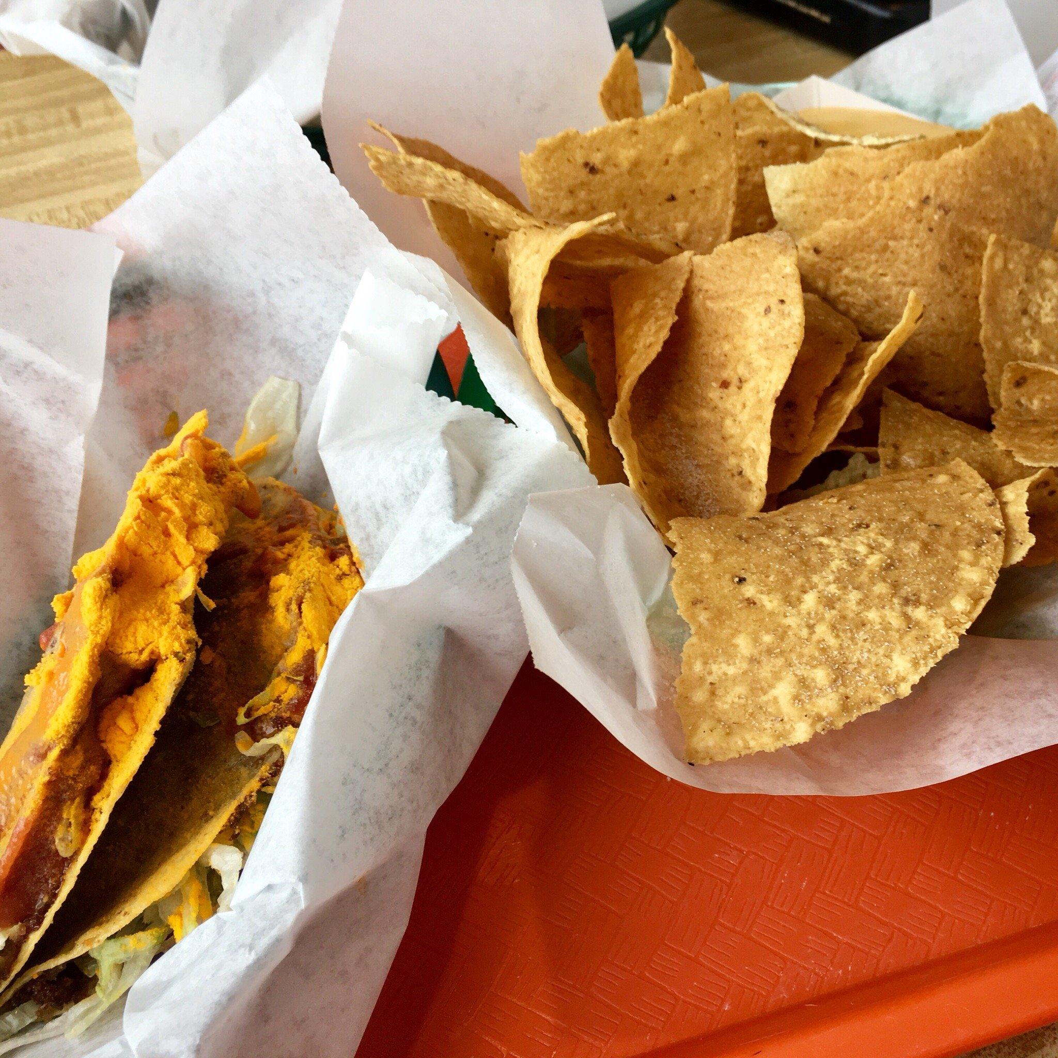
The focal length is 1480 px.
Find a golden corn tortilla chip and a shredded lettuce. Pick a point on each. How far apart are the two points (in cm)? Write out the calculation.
Golden corn tortilla chip: pixel (826, 604), depth ≈ 31.6 cm
Shredded lettuce: pixel (270, 429), depth ≈ 37.4 cm
Gap across the image ≈ 13.6 cm
Depth gap = 37.4 - 31.6 = 5.8 cm
Distance = √(gap across the image² + depth gap²) = √(13.6² + 5.8²) = 14.8 cm
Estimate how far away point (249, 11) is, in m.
0.423
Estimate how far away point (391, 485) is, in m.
0.328
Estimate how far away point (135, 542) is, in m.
0.311
